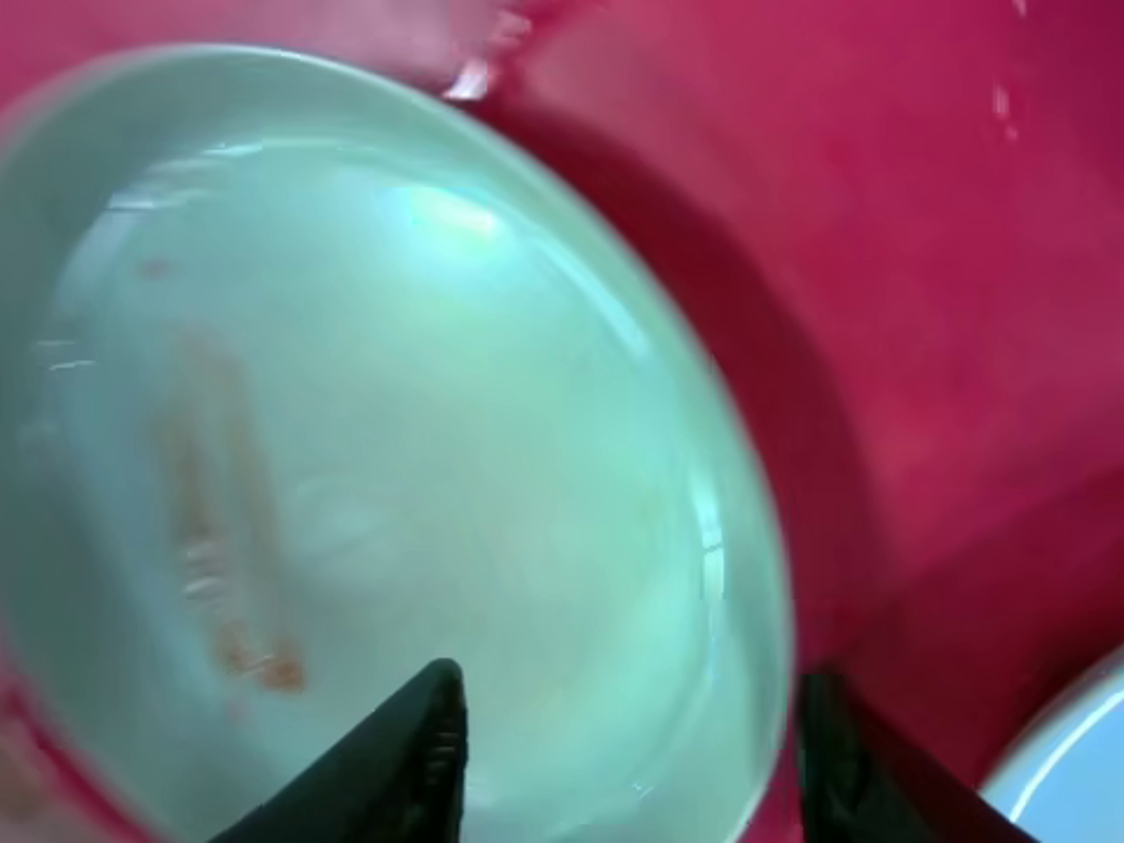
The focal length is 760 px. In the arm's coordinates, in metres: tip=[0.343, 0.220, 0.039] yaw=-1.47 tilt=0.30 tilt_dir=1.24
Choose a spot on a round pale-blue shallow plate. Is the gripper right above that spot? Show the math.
Round pale-blue shallow plate: at (359, 422)
Going straight down, the gripper lands at: (701, 538)
Offset right in the image: about -0.071 m
Offset up in the image: about 0.015 m
Image right, in the arm's axes = (cos(yaw), sin(yaw)) = (cos(-1.47), sin(-1.47)) = (0.101, -0.995)
Image up, in the arm's axes = (-sin(yaw), cos(yaw)) = (0.995, 0.101)
Move = offset right * image right + offset up * image up = -0.071 * (0.101, -0.995) + 0.015 * (0.995, 0.101) = (0.008, 0.072) m
New position = tip + move = (0.343, 0.220) + (0.008, 0.072) = (0.351, 0.292) m
Distance to move = sqrt(0.008^2 + 0.072^2) = 0.072 m
Lined up (within 0.02 m)? 0.072 >= 0.02, so no
